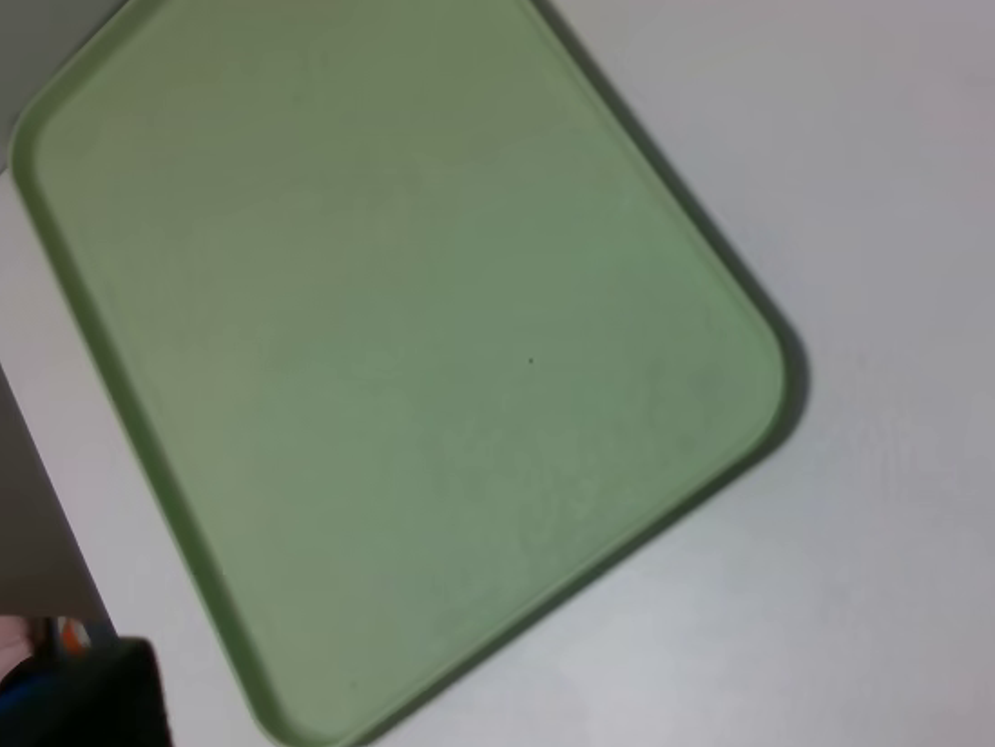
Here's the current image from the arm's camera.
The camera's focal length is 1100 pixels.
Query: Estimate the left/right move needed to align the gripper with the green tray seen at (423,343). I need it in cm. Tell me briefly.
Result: About 6.9 centimetres to the left, I think.
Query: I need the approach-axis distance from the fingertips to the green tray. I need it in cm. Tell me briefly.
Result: Close to 34.3 centimetres.
